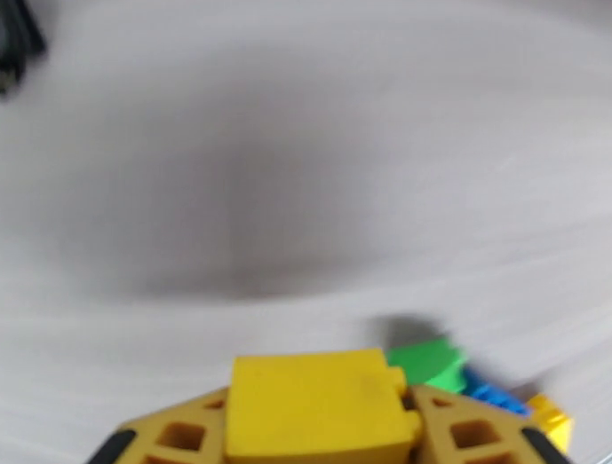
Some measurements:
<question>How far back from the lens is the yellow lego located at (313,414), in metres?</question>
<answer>0.067m.</answer>
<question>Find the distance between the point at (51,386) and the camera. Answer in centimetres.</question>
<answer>14.1cm.</answer>
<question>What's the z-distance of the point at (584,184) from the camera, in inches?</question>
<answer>5.8in.</answer>
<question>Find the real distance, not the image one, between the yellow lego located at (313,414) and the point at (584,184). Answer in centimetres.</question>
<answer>17.4cm.</answer>
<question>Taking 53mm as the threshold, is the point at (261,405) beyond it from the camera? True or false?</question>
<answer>True.</answer>
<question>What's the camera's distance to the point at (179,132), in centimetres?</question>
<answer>12.9cm.</answer>
